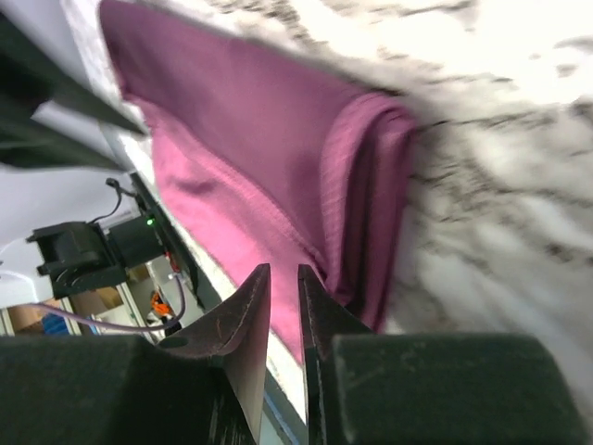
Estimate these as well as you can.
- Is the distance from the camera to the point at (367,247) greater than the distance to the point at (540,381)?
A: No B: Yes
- B
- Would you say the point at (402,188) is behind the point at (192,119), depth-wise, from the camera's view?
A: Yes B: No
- B
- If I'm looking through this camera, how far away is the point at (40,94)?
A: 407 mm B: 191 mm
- B
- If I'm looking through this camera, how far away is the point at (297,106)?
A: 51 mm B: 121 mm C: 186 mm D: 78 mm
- B
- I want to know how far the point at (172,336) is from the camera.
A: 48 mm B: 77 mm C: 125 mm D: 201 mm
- B
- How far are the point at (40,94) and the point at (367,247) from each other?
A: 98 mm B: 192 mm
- B
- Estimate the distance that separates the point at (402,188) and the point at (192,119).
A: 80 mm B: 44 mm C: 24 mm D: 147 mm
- D
